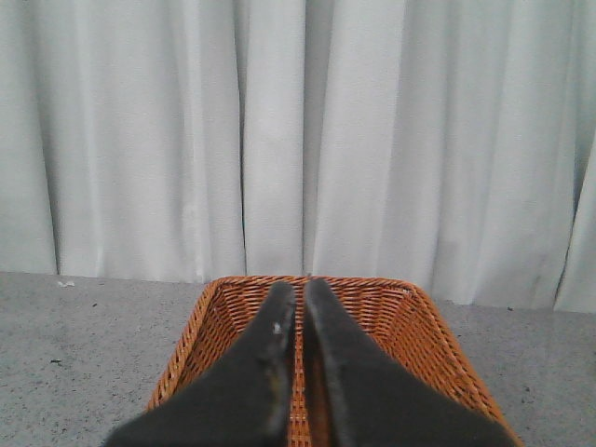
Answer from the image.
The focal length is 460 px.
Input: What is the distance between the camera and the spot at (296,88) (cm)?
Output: About 58.3 centimeters.
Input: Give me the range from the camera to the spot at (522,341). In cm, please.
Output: About 55.3 centimeters.
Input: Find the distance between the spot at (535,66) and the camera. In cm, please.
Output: About 55.4 centimeters.
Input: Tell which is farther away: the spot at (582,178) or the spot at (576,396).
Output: The spot at (582,178).
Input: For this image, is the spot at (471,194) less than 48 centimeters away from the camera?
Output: No.
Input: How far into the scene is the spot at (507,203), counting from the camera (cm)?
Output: About 58.8 centimeters.
